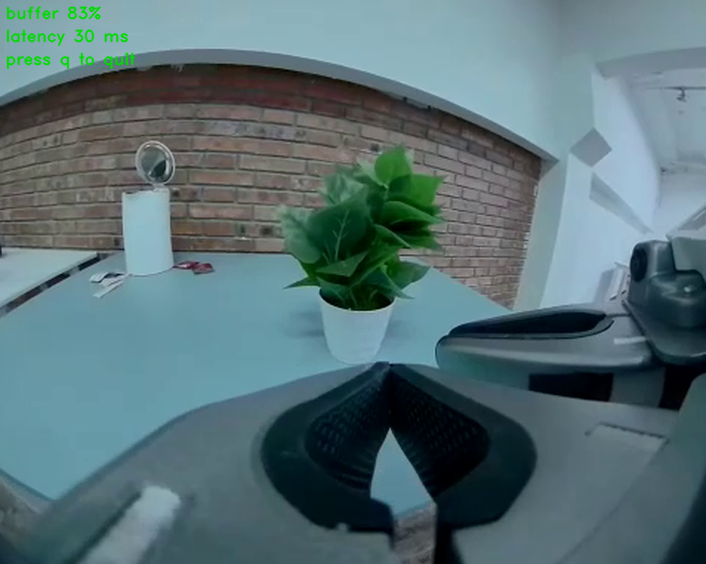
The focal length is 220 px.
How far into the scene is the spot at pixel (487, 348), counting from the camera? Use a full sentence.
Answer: The spot at pixel (487, 348) appears at a camera distance of 3 in.
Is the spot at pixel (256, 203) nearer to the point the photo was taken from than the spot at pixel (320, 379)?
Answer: no
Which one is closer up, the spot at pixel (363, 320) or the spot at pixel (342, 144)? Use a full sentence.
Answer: Checking the spot at pixel (363, 320) against the spot at pixel (342, 144), the one with less depth is the spot at pixel (363, 320).
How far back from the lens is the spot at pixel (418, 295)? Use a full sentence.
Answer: The spot at pixel (418, 295) lies at roughly 22 in from the camera.
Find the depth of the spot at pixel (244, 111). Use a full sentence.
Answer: The image puts the spot at pixel (244, 111) at a depth of 24 in.
